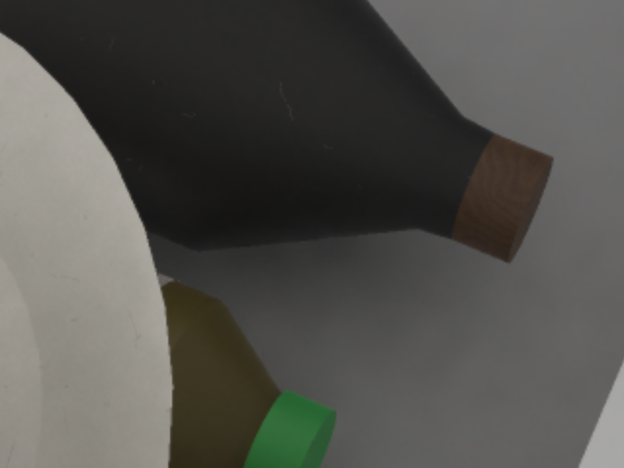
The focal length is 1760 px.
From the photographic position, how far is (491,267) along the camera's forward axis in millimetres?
496

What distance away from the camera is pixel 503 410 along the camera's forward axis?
47.7 cm

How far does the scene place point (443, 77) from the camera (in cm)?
52.3

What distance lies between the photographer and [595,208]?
1.652 feet

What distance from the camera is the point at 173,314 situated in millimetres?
431

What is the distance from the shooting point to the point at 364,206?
0.45m

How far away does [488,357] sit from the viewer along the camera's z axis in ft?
1.59

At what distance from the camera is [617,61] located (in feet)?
1.72
